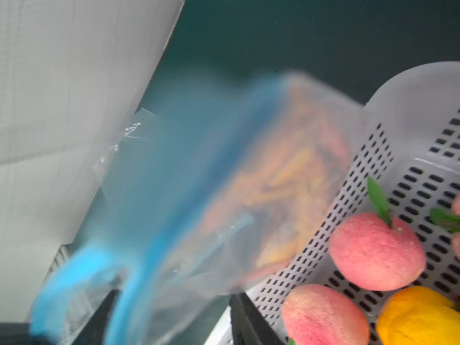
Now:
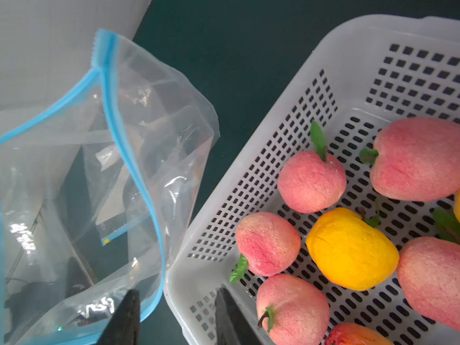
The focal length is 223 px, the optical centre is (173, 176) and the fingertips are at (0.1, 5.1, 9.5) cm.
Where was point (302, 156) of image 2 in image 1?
[363, 223]
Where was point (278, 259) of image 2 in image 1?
out of view
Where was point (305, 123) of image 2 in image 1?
[358, 179]
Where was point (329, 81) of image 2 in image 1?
[386, 133]
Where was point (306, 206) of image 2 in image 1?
[375, 286]
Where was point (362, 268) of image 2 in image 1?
out of view
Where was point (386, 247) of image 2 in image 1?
out of view
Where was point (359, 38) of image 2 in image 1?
[428, 88]
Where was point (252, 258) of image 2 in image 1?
out of view
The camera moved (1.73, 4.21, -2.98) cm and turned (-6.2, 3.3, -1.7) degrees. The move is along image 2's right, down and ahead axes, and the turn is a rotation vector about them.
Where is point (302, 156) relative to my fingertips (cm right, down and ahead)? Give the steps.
In image 1: (363, 223)
Lens distortion: small, but non-square pixels can throw off triangulation
Depth ≈ 24.4 cm
Right of the camera ≈ 14.2 cm
Down from the camera ≈ -2.0 cm
Offset = (right, down, depth) − fingertips = (14.2, -2.0, 24.4) − (0.1, 5.1, 9.5) = (14.1, -7.1, 14.9) cm
Is that point where the fingertips would close? no
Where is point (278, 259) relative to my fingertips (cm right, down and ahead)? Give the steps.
In image 1: out of view, so can't triangulate
Depth ≈ 24.3 cm
Right of the camera ≈ 11.5 cm
Down from the camera ≈ 8.5 cm
Offset = (right, down, depth) − fingertips = (11.5, 8.5, 24.3) − (0.1, 5.1, 9.5) = (11.4, 3.4, 14.8) cm
Is that point where the fingertips would close? no
